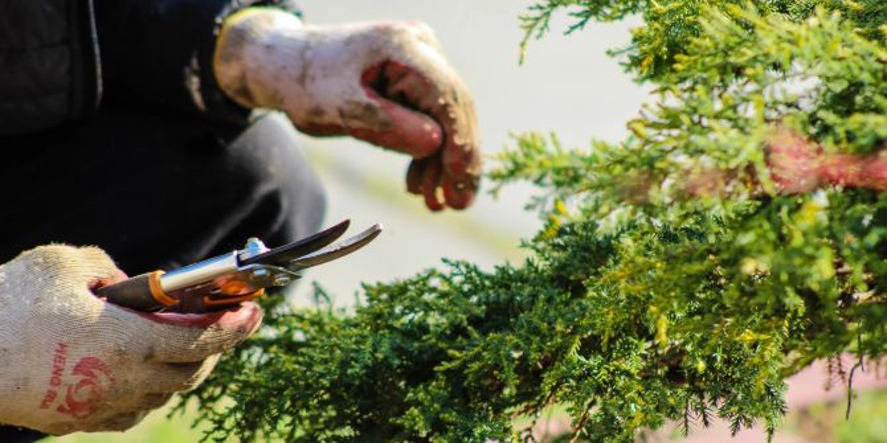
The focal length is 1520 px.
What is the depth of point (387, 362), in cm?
86.9
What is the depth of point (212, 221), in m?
1.186
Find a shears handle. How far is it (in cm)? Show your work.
Pixel: (179, 302)
Endpoints: (95, 291), (261, 295)
Apparent span = sqrt((261 - 95)^2 + (295 - 291)^2) = 166 px
Actual span ≈ 9.0 cm
Depth = focal length * actual span / apparent span = 1520 * 9.0 / 166 = 82.4 cm
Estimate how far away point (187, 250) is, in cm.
117.5
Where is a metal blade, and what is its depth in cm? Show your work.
Pixel: (298, 247)
Endpoints: (241, 266), (350, 224)
Apparent span = sqrt((350 - 241)^2 + (266 - 224)^2) = 117 px
Actual span ≈ 6.2 cm
Depth = focal length * actual span / apparent span = 1520 * 6.2 / 117 = 80.5 cm
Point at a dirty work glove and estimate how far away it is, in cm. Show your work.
Pixel: (359, 90)
Endpoints: (224, 27), (478, 148)
Apparent span = sqrt((478 - 224)^2 + (148 - 27)^2) = 281 px
Actual span ≈ 19.4 cm
Depth = focal length * actual span / apparent span = 1520 * 19.4 / 281 = 104.9 cm
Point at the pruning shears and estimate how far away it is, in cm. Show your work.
Pixel: (233, 273)
Endpoints: (101, 296), (379, 233)
Apparent span = sqrt((379 - 101)^2 + (296 - 233)^2) = 285 px
Actual span ≈ 15.3 cm
Depth = focal length * actual span / apparent span = 1520 * 15.3 / 285 = 81.6 cm
